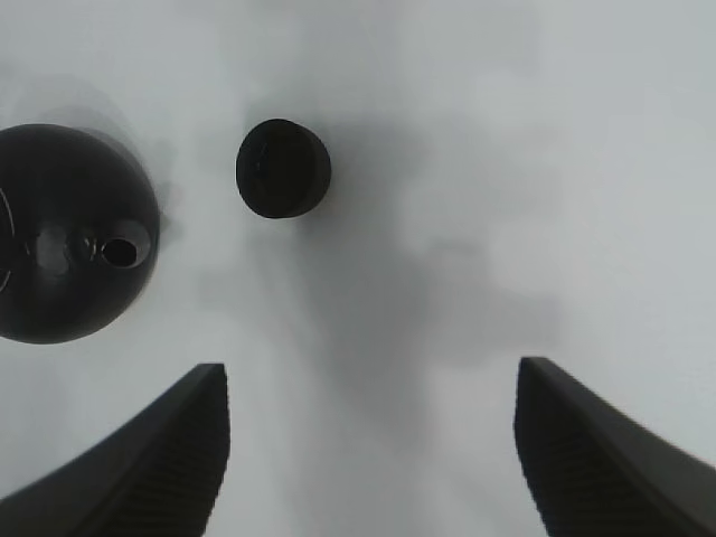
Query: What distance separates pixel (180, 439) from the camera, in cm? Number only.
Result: 8.5
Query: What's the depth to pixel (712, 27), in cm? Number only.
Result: 22.9
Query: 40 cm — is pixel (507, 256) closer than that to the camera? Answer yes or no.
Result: Yes
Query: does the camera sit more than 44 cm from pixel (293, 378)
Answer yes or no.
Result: No
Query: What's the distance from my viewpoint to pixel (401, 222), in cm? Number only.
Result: 28.9
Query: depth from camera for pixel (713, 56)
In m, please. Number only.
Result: 0.229
